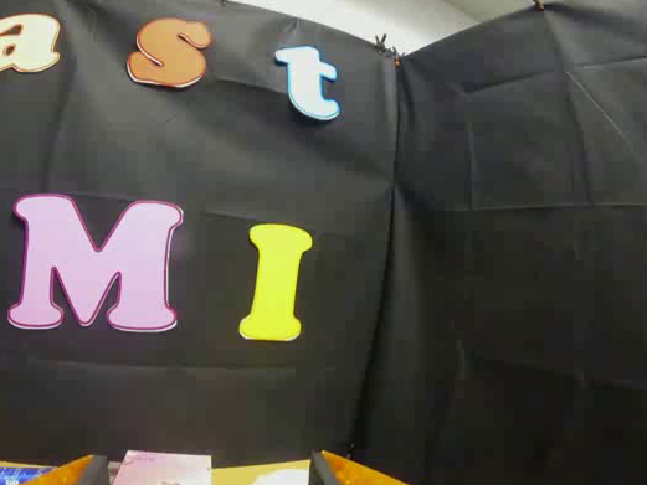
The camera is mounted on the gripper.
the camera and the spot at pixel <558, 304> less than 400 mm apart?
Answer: nope
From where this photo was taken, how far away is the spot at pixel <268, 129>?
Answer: 1020 mm
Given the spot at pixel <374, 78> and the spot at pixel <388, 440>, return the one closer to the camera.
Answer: the spot at pixel <388, 440>
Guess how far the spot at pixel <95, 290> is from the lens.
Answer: 736 mm
